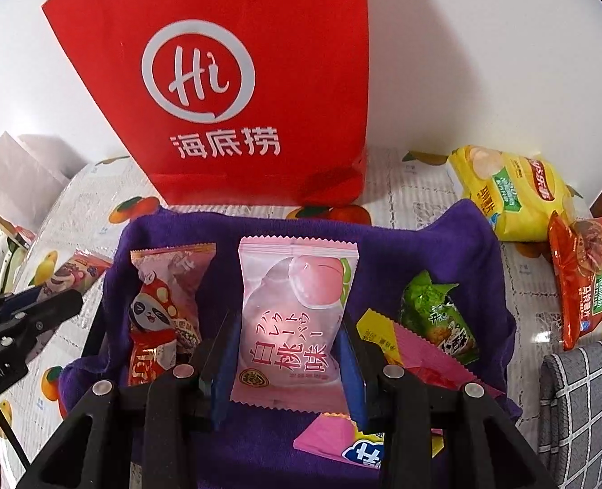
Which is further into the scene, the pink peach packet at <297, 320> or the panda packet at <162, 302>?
The panda packet
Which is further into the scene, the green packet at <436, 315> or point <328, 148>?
Point <328, 148>
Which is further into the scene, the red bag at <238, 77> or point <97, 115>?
Point <97, 115>
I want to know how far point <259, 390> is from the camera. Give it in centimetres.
Approx. 10.0 centimetres
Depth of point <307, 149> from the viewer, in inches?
Approx. 8.1 inches
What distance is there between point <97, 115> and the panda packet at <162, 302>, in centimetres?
Approx. 36.0 centimetres
